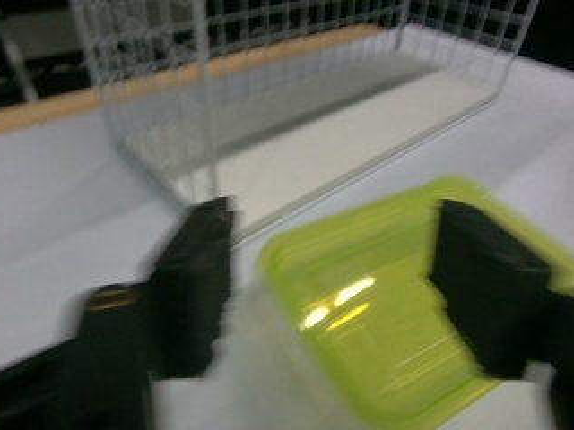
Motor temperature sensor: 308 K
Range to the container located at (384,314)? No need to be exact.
about 9 inches
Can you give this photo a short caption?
A shiny lime-green tray sits on a pale surface in front of a white basket.
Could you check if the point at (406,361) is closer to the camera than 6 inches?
no
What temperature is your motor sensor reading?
My motor temperature sensor reads 308 K.
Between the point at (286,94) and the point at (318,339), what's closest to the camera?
the point at (318,339)
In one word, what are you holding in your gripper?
Nothing
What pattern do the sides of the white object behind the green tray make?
The thin white wires cross to make a grid pattern.
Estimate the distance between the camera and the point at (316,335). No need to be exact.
about 8 inches
